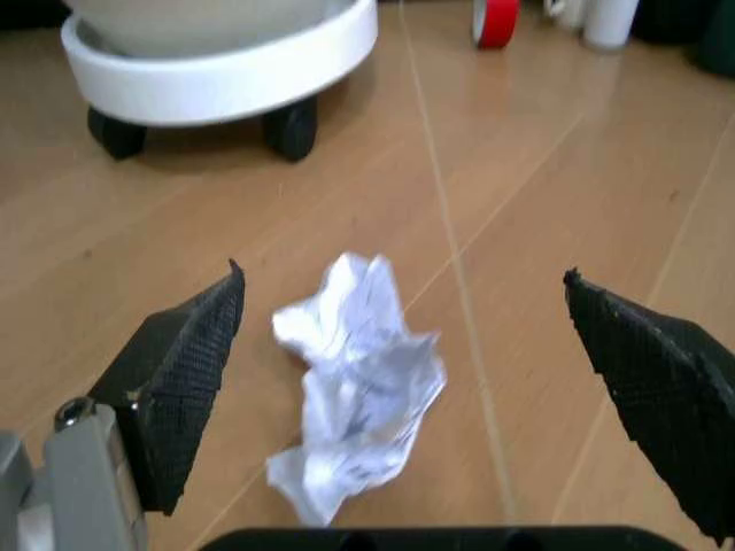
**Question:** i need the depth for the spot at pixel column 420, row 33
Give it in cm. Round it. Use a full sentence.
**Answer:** Relative to the camera, the spot at pixel column 420, row 33 sits at a depth of 70 cm.

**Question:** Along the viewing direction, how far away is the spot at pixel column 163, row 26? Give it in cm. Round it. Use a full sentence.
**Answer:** The camera is separated from the spot at pixel column 163, row 26 by 36 cm.

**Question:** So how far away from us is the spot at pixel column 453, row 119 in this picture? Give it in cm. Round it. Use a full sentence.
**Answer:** From the lens, the spot at pixel column 453, row 119 is about 50 cm away.

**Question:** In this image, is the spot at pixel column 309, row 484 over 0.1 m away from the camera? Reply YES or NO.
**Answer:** YES.

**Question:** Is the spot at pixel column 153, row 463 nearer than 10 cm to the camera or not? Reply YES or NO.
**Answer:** YES.

